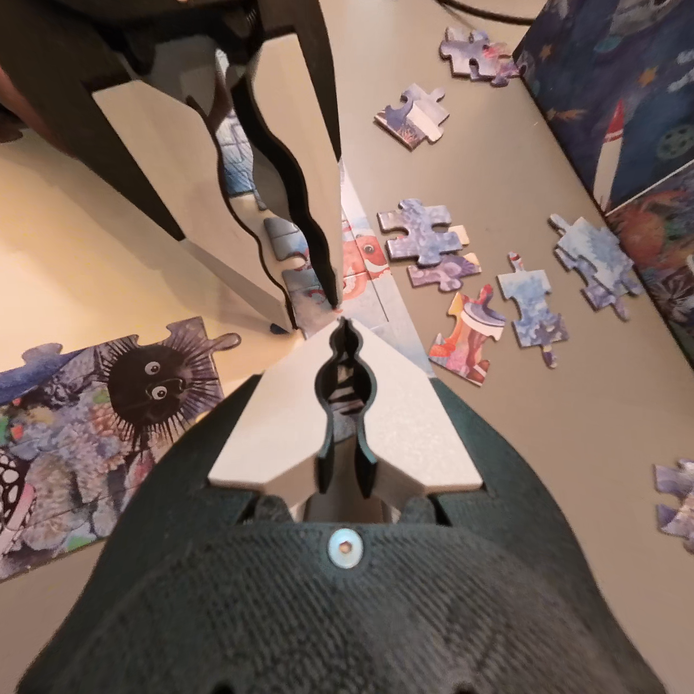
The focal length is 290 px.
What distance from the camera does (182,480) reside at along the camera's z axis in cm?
6.4

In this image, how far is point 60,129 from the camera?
77 mm

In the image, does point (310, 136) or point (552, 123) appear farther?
point (552, 123)

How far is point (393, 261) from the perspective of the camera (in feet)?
0.58

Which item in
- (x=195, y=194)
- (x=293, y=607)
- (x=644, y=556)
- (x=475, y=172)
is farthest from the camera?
(x=475, y=172)

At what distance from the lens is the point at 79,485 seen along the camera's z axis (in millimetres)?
126

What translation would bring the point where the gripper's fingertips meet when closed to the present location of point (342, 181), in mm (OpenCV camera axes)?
(-3, -89, 30)

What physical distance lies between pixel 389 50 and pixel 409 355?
23.2 cm

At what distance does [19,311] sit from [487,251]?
0.26m

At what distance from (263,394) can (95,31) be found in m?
0.10

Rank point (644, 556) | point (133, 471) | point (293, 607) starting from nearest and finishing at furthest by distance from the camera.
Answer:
point (293, 607), point (133, 471), point (644, 556)

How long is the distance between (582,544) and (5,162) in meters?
0.36

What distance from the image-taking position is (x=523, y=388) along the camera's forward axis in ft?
0.55

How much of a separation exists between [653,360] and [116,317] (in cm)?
31.0

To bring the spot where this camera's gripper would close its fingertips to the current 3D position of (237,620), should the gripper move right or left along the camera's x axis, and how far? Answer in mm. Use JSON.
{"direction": "left", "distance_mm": 16}

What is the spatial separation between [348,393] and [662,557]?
7.31 inches

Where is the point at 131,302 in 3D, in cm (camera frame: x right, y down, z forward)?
(-10.9, -2.3, 14.7)

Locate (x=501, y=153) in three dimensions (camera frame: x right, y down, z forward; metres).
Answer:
(0.110, -0.138, 0.208)

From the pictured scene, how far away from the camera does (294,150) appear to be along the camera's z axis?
0.11 m

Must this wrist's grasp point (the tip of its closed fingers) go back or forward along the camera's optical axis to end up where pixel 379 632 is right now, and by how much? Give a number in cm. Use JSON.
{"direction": "back", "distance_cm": 11.1}

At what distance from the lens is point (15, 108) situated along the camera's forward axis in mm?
100

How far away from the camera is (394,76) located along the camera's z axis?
0.692 feet

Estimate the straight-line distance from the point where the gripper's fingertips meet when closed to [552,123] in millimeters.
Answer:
225

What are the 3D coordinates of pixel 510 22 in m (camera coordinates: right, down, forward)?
(0.125, -0.248, 0.222)

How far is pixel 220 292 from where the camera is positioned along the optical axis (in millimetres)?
154

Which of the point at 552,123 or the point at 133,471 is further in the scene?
the point at 552,123

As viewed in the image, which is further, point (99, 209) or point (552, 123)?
point (552, 123)
